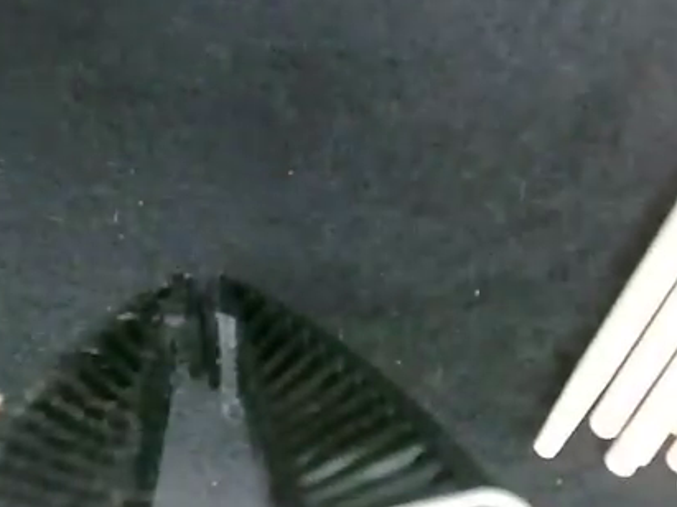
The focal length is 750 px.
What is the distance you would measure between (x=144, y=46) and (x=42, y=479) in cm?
6.6

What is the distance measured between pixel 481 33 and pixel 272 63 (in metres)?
0.032

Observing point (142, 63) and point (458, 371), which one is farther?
point (458, 371)

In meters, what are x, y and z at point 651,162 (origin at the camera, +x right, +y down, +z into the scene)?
(0.048, -0.014, 0.121)

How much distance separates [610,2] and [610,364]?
67 mm

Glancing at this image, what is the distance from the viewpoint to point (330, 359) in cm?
11.1

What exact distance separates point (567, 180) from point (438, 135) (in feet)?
0.072

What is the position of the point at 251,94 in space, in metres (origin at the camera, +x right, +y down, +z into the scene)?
(-0.014, -0.026, 0.118)

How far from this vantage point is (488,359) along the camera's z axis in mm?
149

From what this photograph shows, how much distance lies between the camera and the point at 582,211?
12.7cm

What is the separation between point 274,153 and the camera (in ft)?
0.408

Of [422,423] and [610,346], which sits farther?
[610,346]

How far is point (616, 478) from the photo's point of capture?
165 mm

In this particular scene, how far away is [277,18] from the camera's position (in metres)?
0.111

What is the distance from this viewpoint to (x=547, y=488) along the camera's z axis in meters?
0.169

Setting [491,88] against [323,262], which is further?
[323,262]

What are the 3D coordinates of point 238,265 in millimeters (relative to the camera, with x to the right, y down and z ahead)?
(-19, 2, 139)

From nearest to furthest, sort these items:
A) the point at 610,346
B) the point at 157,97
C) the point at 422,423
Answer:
the point at 422,423 → the point at 157,97 → the point at 610,346

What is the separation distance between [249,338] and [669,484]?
0.100 m

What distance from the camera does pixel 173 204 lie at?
13.2 centimetres

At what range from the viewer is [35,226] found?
13.7cm

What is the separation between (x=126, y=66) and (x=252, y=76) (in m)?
0.021

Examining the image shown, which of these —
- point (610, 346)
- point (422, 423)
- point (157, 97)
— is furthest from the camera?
point (610, 346)
